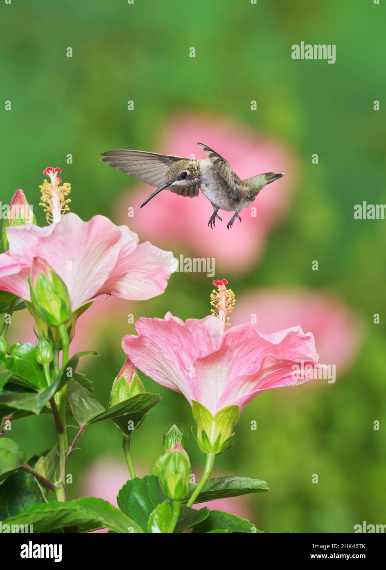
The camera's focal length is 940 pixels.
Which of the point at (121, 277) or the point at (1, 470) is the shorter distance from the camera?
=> point at (1, 470)
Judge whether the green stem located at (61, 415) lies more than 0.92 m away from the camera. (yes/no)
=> No
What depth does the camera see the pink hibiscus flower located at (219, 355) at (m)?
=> 0.517
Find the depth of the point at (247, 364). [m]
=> 0.523
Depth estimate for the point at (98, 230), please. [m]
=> 0.506
